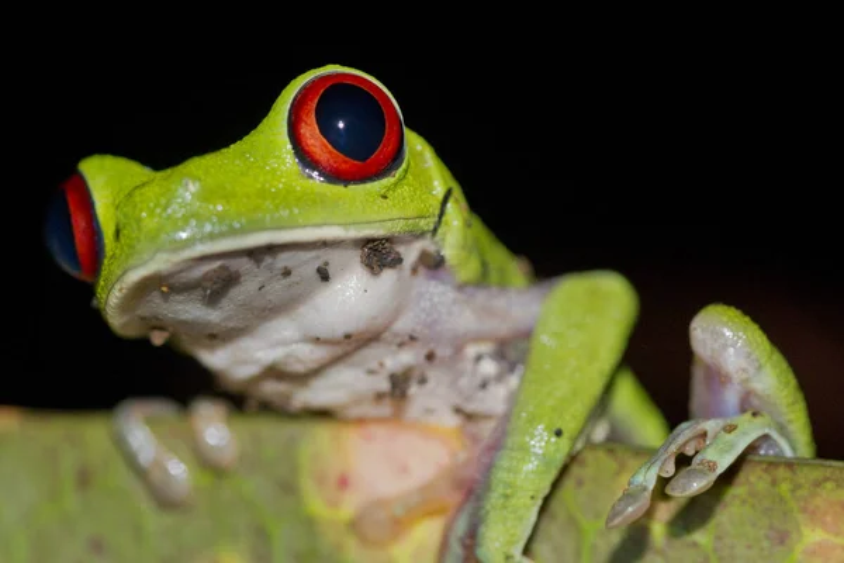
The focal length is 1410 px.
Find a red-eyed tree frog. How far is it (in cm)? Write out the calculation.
Pixel: (395, 320)
Opposite edges: (58, 196), (812, 455)
Apparent size = √((812 − 58)² + (455 − 196)²) = 797 px
Actual size ≈ 3.9 cm
Distance from the camera = focal length × actual size ÷ apparent size = 1410 × 3.9 ÷ 797 = 6.9 cm
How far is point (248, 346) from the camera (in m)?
0.072
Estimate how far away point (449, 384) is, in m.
0.076
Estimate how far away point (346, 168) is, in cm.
6.5
